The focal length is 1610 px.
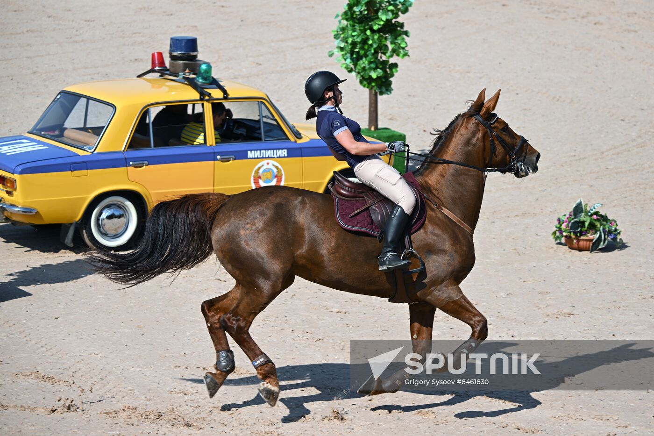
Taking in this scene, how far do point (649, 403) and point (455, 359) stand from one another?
1.76m

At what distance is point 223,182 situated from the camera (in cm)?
2156

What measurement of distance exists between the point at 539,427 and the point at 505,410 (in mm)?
743

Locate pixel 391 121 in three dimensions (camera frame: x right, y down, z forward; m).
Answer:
(1.42, -2.12, 35.41)

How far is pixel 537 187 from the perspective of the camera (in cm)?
2831

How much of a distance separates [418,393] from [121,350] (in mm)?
2932

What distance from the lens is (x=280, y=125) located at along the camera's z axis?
2244 centimetres

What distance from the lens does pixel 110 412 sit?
1243cm

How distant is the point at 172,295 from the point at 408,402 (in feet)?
17.7

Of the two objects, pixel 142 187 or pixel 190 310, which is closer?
pixel 190 310

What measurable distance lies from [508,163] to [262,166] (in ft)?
28.6

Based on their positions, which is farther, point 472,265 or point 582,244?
point 582,244

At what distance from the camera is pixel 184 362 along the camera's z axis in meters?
14.5

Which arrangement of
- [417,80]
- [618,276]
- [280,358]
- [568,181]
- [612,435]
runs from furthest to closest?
[417,80] > [568,181] > [618,276] > [280,358] > [612,435]

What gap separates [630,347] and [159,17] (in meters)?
33.0

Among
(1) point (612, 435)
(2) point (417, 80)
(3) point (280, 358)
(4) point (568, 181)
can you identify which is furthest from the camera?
(2) point (417, 80)

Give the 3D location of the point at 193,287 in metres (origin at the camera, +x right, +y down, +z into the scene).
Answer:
(-1.56, 0.81, 18.84)

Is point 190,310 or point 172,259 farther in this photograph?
point 190,310

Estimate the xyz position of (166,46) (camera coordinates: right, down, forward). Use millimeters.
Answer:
(-4229, -4531, 42531)

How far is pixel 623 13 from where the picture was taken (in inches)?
2000

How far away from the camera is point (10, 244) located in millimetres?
21328

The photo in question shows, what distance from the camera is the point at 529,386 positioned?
551 inches

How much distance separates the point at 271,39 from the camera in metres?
44.9
